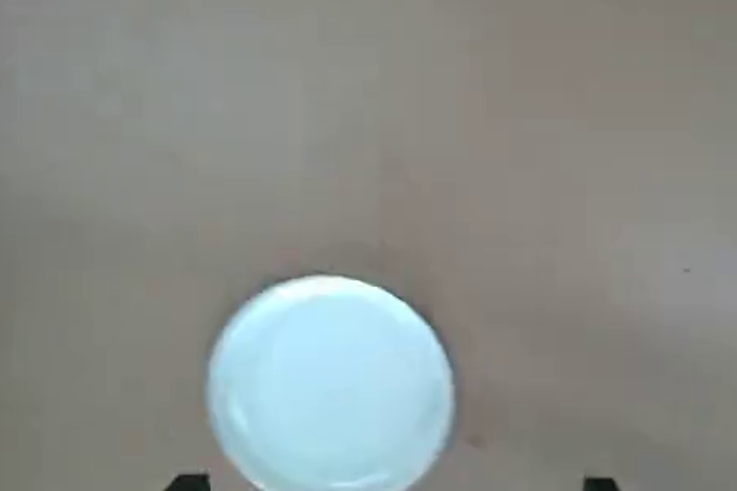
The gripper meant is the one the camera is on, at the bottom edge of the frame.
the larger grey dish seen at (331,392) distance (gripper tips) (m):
0.345
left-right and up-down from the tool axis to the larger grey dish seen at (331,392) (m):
left 0.077, down 0.077
